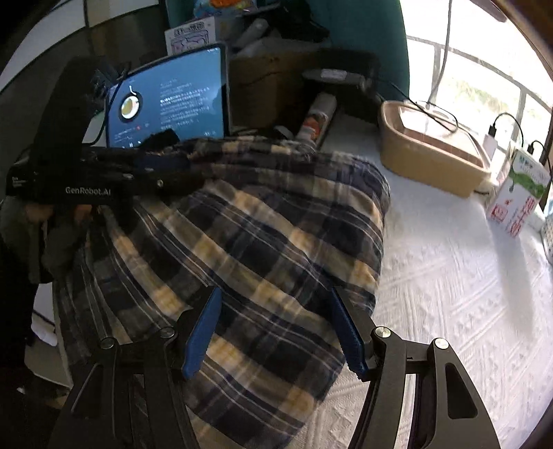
Point 290,238 and point 156,324: which is further from the camera?
Point 290,238.
Find the depth of point 185,211. Roughly is fine.
132 mm.
Depth estimate for point 288,241, please. Roughly is fine.
128 mm.
Would point 218,238 be more than 310 mm from the camera in this shot? Return a boolean.
False
How much distance separates the camera from point 380,73? Roughly is fine.
220 mm.
How much is the distance from point 288,241 to point 290,238? Roughly is fine.
3 mm.
What is the distance between the camera and point 141,105? Roughly is fine.
244 mm.
what is distance between point 218,238 and point 185,211
Roughly is fine.
31 mm.
